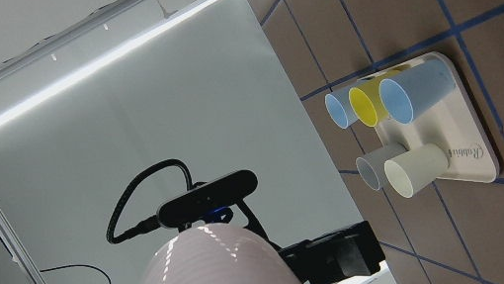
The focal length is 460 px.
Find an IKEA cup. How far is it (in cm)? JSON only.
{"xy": [408, 93], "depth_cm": 64.9}
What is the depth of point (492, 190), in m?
0.729
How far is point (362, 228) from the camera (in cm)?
29.0
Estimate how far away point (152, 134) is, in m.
2.421
